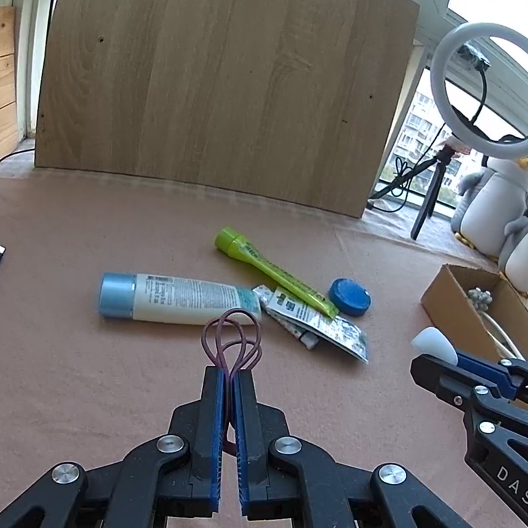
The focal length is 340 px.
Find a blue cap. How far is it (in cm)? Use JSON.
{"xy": [117, 286], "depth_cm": 26.9}
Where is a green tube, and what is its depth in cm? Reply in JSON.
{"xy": [230, 242], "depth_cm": 36.0}
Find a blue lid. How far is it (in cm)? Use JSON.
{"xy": [349, 296], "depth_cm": 35.3}
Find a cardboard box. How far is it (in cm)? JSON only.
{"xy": [446, 303], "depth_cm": 35.0}
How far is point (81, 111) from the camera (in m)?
0.414
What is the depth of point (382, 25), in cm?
36.1
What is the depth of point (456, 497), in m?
0.204
